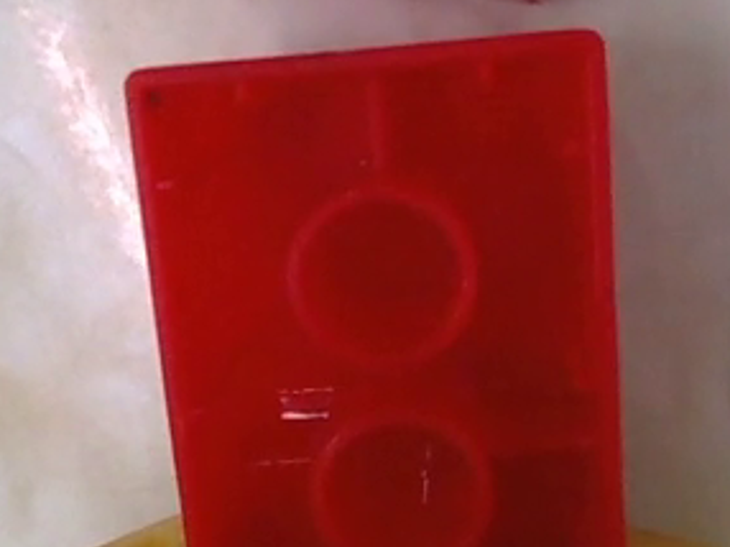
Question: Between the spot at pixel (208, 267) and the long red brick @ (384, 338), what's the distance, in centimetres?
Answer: 1.3

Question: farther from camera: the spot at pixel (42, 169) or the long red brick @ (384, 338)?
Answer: spot at pixel (42, 169)

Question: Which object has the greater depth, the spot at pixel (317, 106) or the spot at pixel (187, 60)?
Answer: spot at pixel (187, 60)

